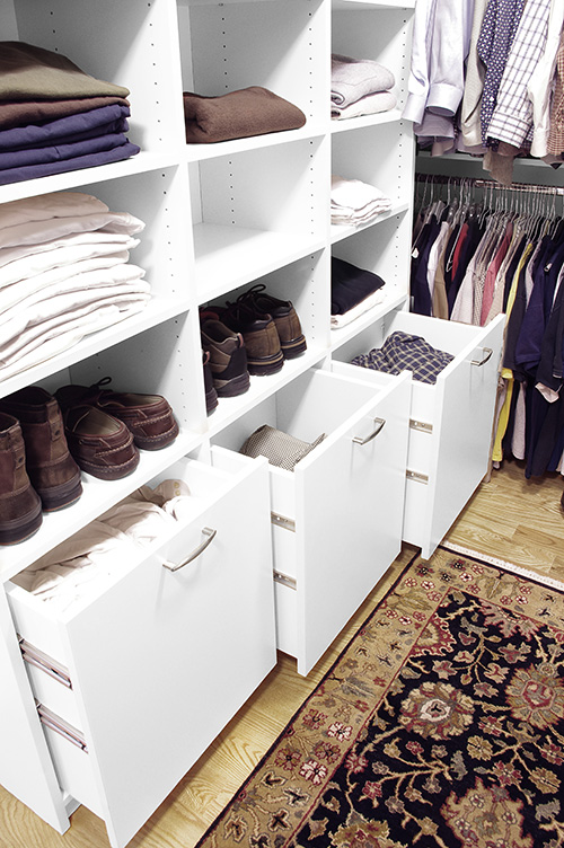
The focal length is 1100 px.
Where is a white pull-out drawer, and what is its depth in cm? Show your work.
Position in the image: (332, 500)
Endpoints: (305, 673), (345, 378)
Size in pixels = √((345 - 305)² + (673 - 378)²) = 298 px
Real size ≈ 63.0 cm
Depth = focal length · real size / size in pixels = 1100 · 63.0 / 298 = 232.6 cm
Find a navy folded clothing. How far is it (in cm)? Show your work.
Position in the image: (406, 358)
Endpoints: (351, 360), (451, 361)
Size in pixels = √((451 - 351)² + (361 - 360)²) = 100 px
Real size ≈ 25.0 cm
Depth = focal length · real size / size in pixels = 1100 · 25.0 / 100 = 275.0 cm
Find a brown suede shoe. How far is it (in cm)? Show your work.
Position in the image: (128, 411)
Endpoints: (63, 386), (177, 432)
Size in pixels = √((177 - 63)² + (432 - 386)²) = 123 px
Real size ≈ 23.5 cm
Depth = focal length · real size / size in pixels = 1100 · 23.5 / 123 = 210.2 cm
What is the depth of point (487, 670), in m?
2.430
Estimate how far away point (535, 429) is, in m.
2.991
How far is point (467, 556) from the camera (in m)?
2.781
